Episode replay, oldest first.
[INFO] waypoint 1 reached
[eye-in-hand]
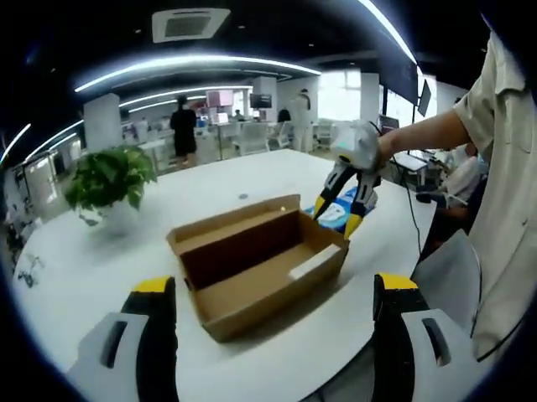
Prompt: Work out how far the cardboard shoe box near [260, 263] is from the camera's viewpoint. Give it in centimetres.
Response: About 37.7 cm

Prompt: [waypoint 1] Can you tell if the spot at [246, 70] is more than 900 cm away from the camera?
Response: No

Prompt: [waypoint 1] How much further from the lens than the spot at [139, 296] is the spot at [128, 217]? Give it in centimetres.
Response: About 37.5 cm

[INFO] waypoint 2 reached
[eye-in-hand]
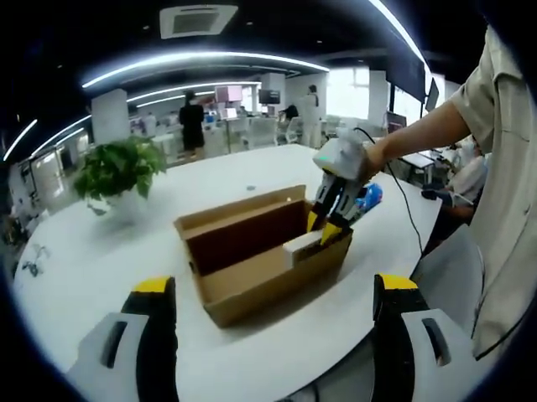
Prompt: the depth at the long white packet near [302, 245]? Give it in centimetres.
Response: About 29.3 cm

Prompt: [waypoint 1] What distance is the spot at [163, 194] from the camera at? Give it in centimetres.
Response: About 70.2 cm

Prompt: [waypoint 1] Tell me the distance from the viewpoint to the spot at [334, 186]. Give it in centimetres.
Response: About 33.1 cm

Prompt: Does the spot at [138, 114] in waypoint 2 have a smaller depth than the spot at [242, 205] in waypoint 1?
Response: No

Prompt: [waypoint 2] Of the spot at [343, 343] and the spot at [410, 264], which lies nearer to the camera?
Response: The spot at [343, 343]

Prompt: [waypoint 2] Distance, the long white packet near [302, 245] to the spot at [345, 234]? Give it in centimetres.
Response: About 9.0 cm

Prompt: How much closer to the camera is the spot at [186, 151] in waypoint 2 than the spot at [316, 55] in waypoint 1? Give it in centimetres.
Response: 107.3 cm

